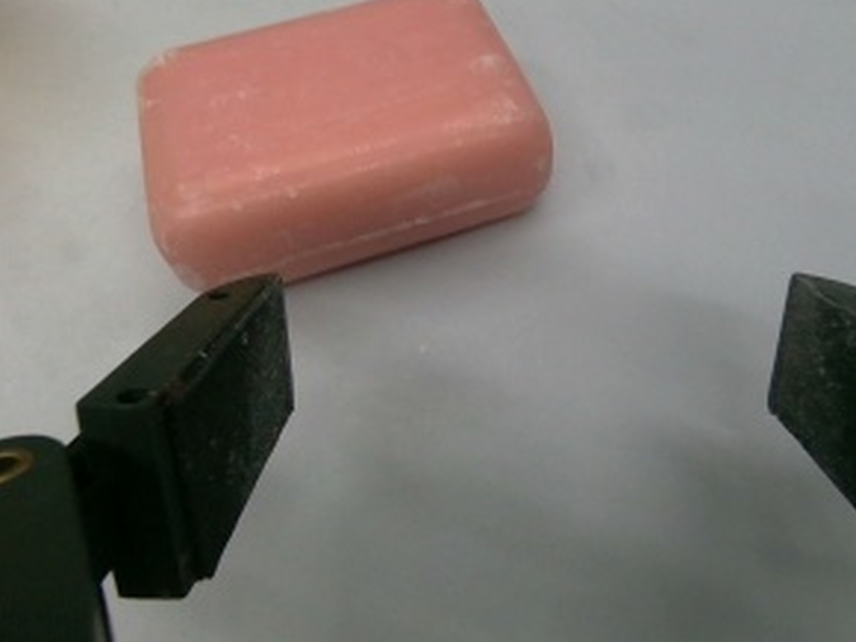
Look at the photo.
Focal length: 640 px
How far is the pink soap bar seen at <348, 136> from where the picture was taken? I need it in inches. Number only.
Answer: 4.7
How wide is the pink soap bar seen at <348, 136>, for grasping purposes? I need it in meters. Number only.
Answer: 0.052
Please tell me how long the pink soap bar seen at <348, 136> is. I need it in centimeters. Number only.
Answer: 7.4
